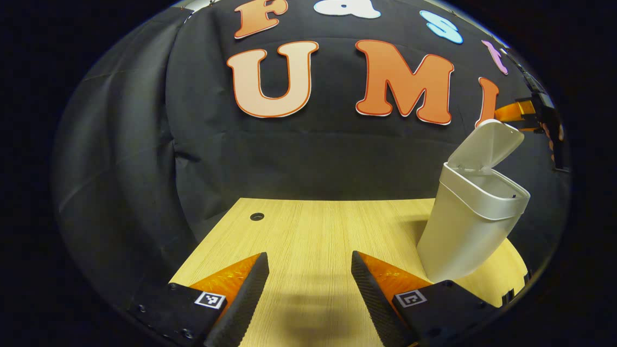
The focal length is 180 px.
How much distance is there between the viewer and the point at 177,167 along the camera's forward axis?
46.4cm

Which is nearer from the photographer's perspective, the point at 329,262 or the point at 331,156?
the point at 329,262

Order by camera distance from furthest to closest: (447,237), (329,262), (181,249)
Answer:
(181,249)
(329,262)
(447,237)

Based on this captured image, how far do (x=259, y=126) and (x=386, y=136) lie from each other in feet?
1.34

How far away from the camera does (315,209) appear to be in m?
0.64

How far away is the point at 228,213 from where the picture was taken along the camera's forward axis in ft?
2.00

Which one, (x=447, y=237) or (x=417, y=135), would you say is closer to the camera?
(x=447, y=237)

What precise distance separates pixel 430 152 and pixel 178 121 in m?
0.88

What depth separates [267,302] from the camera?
0.919ft

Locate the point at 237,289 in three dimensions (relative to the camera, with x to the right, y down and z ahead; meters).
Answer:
(-0.043, 0.079, 0.076)

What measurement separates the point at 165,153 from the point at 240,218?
1.241ft

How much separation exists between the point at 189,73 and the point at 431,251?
927 mm

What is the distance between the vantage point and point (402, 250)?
1.399ft

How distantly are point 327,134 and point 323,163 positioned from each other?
0.12 meters

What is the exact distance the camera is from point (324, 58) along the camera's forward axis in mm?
404

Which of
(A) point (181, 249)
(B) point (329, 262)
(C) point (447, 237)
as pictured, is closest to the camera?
(C) point (447, 237)

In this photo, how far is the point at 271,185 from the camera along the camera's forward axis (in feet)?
2.09

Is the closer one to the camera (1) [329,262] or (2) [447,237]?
(2) [447,237]

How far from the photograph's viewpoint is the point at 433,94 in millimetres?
416

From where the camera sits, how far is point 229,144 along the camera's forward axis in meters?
0.56

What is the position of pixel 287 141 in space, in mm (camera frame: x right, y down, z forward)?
(-68, -118, 548)

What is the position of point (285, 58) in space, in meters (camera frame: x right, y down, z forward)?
(-0.069, -0.393, 0.409)

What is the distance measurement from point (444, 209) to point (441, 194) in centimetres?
4.1
